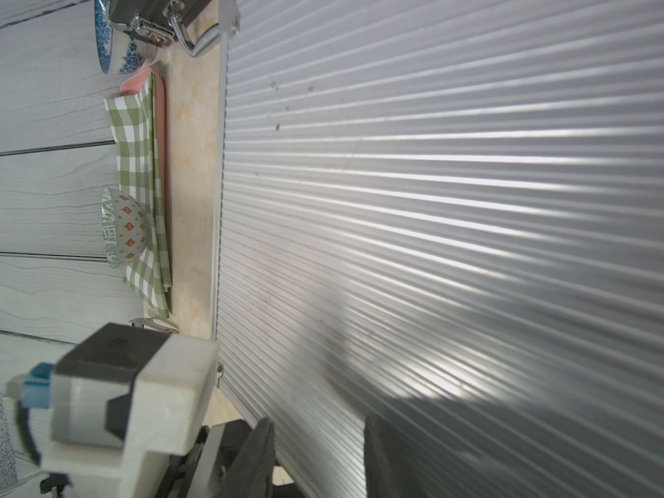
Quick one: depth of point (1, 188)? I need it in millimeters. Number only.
435

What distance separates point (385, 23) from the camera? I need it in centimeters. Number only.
8.1

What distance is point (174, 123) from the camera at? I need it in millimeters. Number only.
324

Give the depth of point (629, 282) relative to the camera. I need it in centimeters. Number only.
5.0

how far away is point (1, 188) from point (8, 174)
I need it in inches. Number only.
0.9

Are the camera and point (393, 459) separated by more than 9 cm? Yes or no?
no

